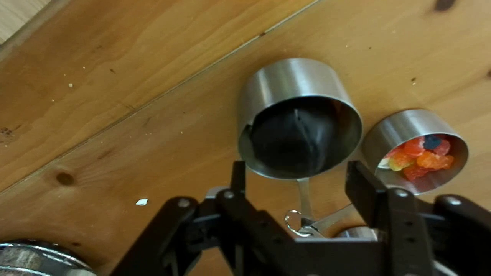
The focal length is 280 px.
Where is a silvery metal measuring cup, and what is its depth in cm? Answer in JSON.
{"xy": [295, 78], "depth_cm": 18.1}
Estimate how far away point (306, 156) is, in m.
0.20
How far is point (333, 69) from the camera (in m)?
0.21
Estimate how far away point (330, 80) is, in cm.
18.9
